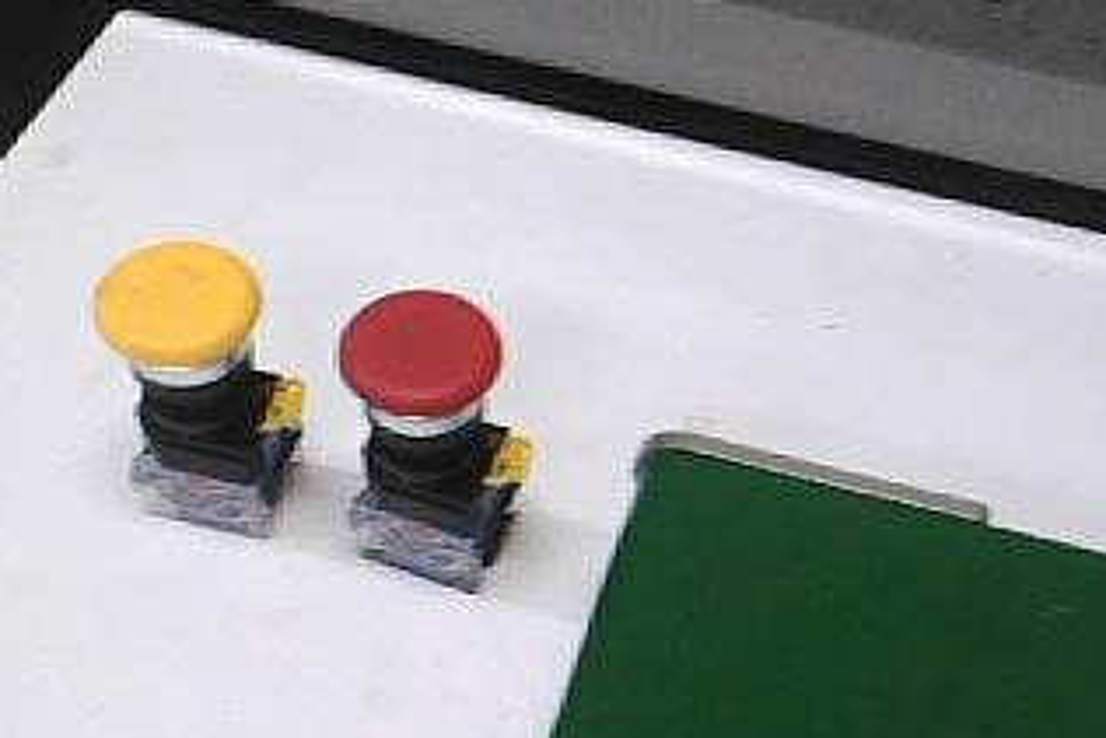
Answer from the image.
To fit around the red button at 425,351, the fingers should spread 37 mm.
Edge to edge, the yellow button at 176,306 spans 37 mm.
